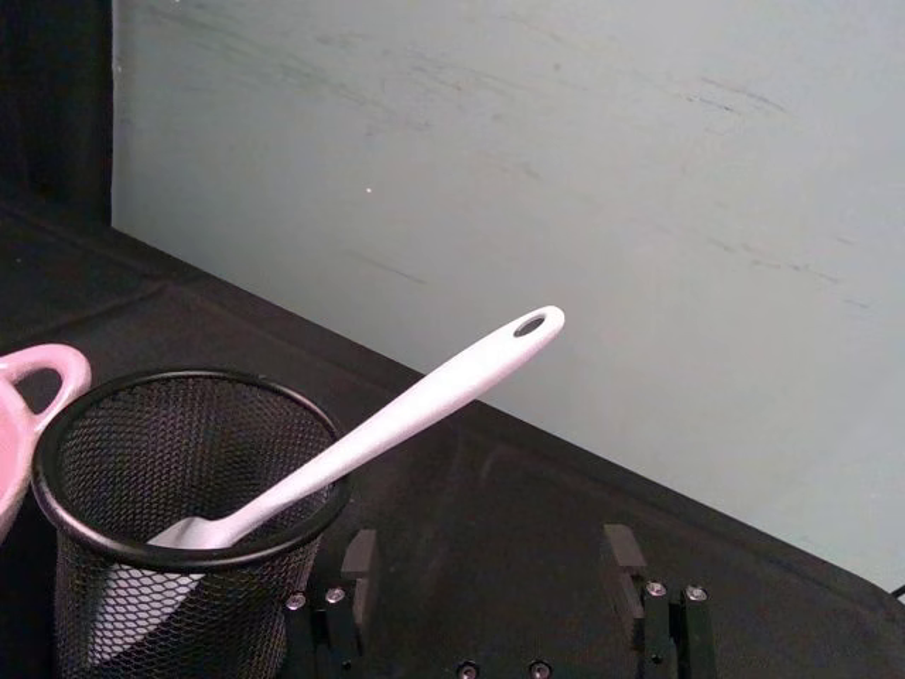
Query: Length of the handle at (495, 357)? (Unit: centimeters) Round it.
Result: 13 centimeters.
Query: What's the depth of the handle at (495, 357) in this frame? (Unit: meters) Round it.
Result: 0.16 meters.
